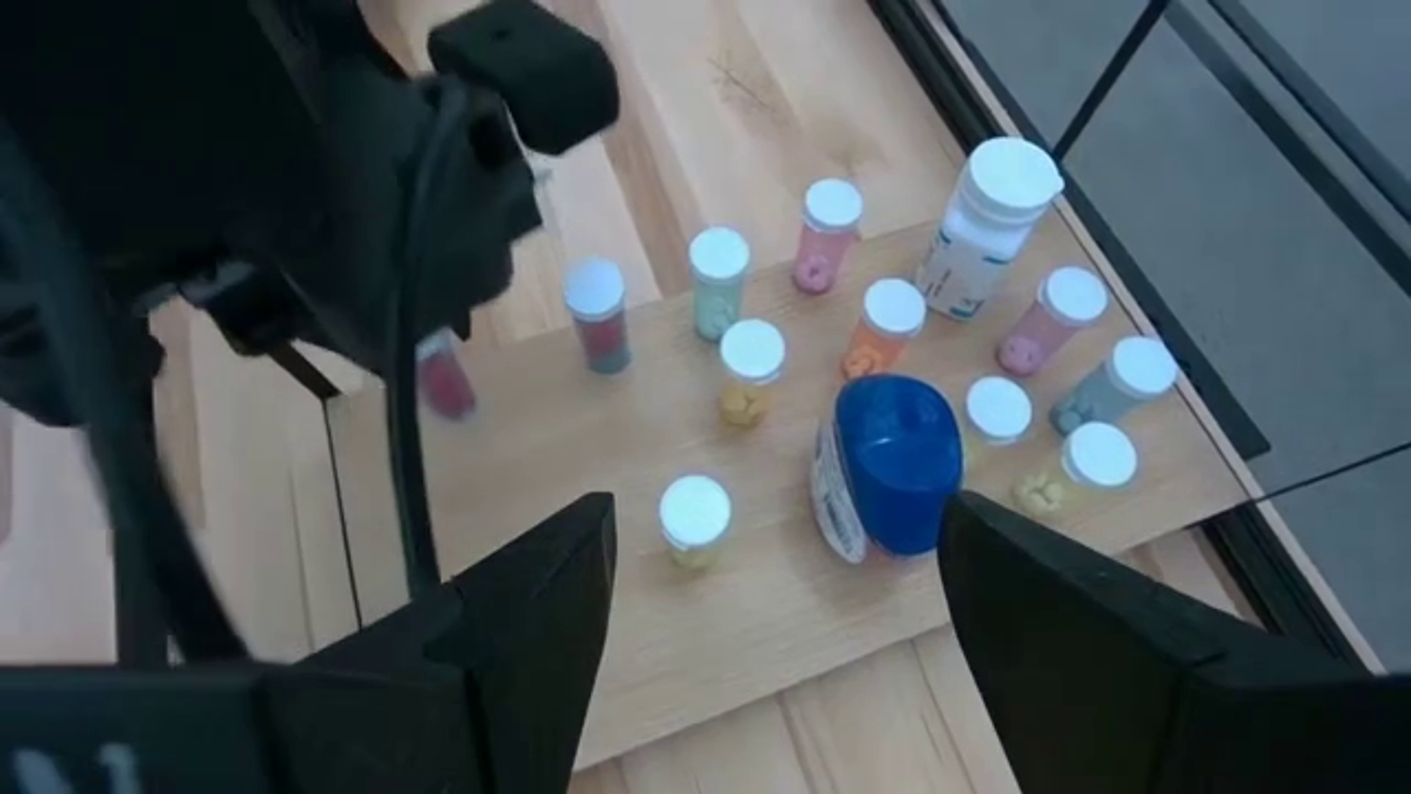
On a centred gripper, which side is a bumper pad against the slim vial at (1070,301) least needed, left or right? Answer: left
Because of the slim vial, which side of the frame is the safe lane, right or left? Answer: left
